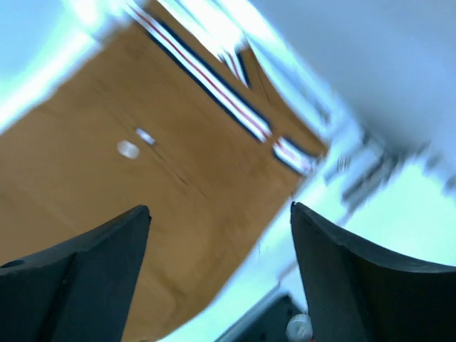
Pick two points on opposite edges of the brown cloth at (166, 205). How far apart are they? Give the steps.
Actual size: about 26.8 cm
Opposite edges: (43, 103), (238, 265)
Size in the image = sqrt((238 - 43)^2 + (265 - 103)^2) = 254 px
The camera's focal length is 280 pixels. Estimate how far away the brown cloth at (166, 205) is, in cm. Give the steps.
Distance = focal length * actual size / size in the image = 280 * 26.8 / 254 = 29.5 cm
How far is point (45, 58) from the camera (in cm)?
28.9
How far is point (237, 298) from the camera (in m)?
0.31
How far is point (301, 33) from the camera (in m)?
0.27
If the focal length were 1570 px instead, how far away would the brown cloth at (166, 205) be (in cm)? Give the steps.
Distance = focal length * actual size / size in the image = 1570 * 26.8 / 254 = 165.7 cm
